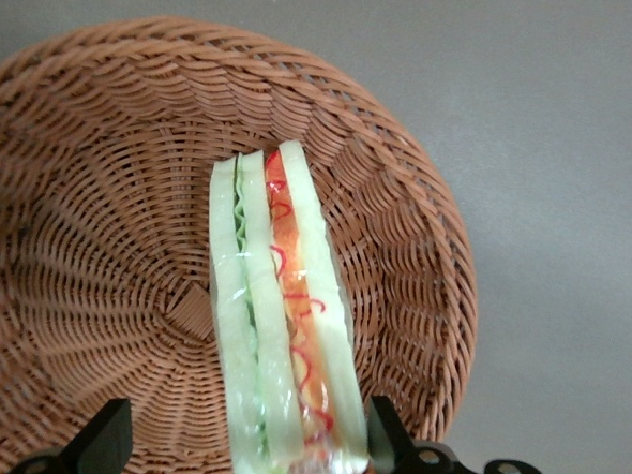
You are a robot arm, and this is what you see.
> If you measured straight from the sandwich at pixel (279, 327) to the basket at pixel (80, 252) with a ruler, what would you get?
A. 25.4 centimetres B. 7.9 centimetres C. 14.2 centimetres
C
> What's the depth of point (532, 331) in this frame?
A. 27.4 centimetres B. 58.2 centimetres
A
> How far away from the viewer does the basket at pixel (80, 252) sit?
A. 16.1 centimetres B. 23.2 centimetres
B
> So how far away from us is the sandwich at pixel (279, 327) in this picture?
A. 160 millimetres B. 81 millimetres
A
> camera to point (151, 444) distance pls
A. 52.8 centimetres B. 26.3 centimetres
B
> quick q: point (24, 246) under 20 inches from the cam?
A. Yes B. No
A
